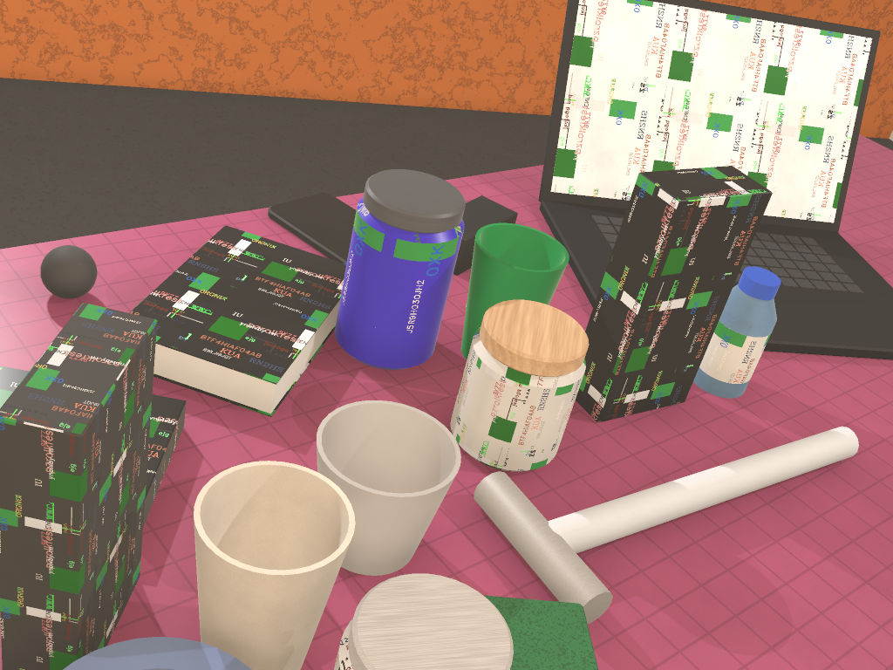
From one end to the other, the jar @ 519,385 is roughly 11.7 cm.
For the jar @ 519,385, the width is 7.6 cm.
The z-distance from the camera to the jar @ 519,385 is 67.2 cm.
The real-world distance between the ball @ 68,271 and the cup @ 391,465 is approximately 29.3 cm.
